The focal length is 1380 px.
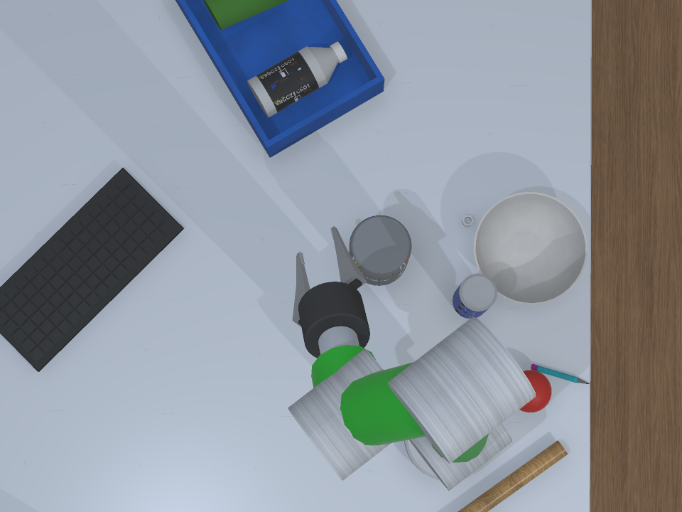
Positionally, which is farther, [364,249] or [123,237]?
[123,237]

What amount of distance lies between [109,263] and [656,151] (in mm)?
1354

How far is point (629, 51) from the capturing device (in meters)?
2.951

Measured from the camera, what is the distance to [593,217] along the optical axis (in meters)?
2.906

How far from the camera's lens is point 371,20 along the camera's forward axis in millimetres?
2114

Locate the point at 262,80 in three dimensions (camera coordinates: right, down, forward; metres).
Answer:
(-0.116, -0.259, 2.039)

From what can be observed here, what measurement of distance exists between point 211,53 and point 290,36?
0.142 metres

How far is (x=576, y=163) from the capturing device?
2.084 meters

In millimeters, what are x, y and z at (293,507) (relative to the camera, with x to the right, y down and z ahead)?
(-70, 367, 2021)

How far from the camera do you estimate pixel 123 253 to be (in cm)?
205.3

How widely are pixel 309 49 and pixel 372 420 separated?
786 mm

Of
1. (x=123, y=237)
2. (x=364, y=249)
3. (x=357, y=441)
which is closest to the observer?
(x=357, y=441)

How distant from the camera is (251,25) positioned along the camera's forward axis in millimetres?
2111

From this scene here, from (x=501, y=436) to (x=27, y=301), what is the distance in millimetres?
735

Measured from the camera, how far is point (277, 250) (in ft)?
6.789

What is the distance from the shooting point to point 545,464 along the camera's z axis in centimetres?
200.3

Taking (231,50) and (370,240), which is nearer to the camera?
(370,240)
